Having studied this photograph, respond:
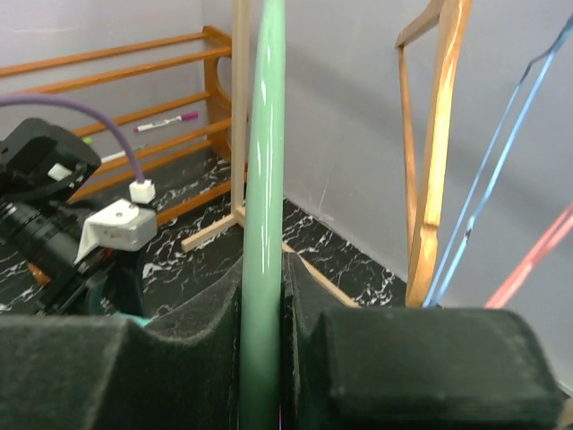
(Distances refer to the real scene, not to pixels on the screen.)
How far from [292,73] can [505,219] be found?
0.47 m

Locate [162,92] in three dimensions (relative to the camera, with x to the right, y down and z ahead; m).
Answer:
(-0.283, -0.284, 0.794)

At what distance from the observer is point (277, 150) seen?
0.12 meters

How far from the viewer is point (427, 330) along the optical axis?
33mm

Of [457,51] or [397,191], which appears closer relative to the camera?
[457,51]

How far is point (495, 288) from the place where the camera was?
0.61m

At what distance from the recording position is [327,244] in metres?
0.76

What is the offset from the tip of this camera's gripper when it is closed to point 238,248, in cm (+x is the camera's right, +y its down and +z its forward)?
(-9.1, 4.5, 56.9)

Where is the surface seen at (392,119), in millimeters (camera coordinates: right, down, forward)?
(180, -169, 600)

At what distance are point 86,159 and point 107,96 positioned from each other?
1.463 feet

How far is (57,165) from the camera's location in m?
0.33

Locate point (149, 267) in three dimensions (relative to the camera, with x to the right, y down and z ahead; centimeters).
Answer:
(-25.9, 9.2, 66.2)

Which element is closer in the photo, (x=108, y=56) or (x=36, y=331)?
(x=36, y=331)

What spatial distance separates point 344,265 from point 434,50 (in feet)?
1.36

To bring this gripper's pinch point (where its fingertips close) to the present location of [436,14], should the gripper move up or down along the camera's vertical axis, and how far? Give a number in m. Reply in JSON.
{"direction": "up", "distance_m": 0.206}

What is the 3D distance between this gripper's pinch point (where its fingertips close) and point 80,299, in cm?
25.9

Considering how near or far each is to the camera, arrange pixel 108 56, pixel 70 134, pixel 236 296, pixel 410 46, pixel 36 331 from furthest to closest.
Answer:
pixel 108 56 → pixel 410 46 → pixel 70 134 → pixel 236 296 → pixel 36 331

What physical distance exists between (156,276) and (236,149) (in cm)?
27.7

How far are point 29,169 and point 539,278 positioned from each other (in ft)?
2.25

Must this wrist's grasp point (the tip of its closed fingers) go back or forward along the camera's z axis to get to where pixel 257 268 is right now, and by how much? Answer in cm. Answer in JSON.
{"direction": "back", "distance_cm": 4.8}

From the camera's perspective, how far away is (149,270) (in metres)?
0.66

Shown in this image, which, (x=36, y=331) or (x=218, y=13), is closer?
(x=36, y=331)

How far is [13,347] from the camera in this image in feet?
0.10

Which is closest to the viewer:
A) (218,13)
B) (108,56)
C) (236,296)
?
(236,296)

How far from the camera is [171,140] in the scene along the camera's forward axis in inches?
27.15

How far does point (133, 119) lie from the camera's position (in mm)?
725

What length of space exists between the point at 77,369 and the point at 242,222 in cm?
72.6
